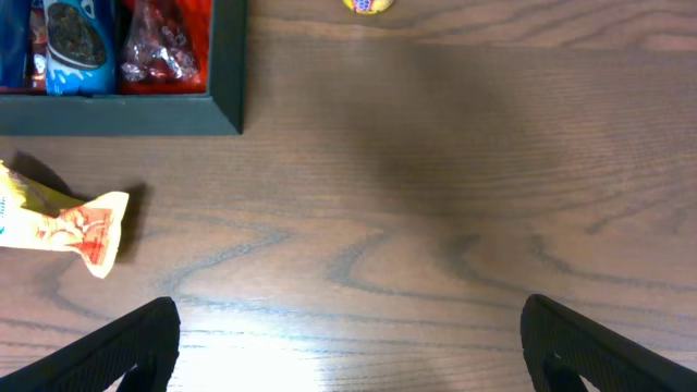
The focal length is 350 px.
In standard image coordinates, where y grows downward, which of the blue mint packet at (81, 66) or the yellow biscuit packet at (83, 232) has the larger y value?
the yellow biscuit packet
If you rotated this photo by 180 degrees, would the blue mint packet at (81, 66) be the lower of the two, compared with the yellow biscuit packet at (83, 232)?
yes
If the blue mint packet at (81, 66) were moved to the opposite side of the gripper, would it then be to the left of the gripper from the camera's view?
no
